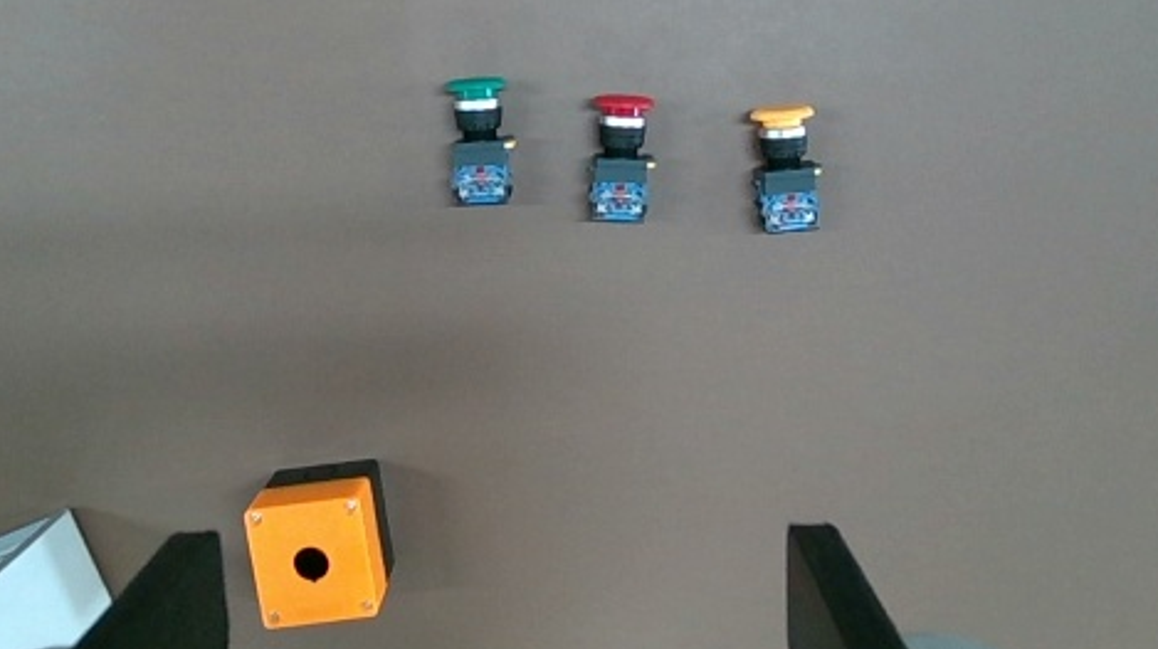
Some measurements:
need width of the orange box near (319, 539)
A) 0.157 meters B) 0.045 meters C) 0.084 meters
C
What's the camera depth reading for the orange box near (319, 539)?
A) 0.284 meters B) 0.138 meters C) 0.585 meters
C
